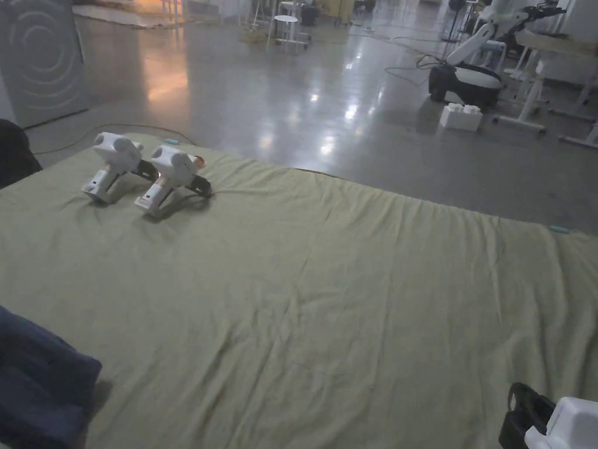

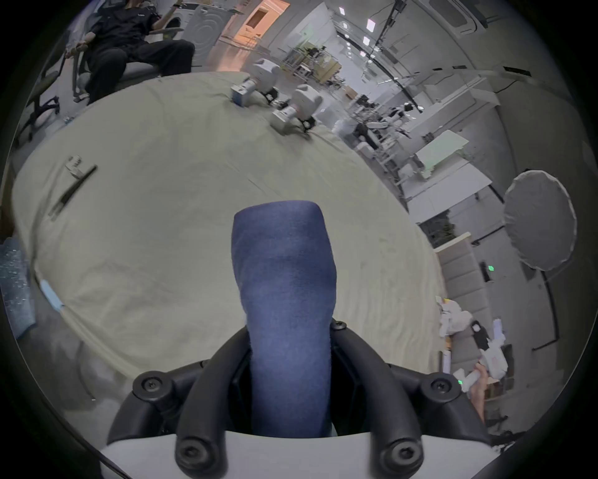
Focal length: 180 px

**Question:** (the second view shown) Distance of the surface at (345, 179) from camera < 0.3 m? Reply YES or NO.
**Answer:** NO

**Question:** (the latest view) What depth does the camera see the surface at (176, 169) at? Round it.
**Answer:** approx. 0.25 m

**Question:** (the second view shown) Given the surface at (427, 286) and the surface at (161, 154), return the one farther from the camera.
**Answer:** the surface at (427, 286)

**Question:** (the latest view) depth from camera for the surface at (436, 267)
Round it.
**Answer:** approx. 1.09 m

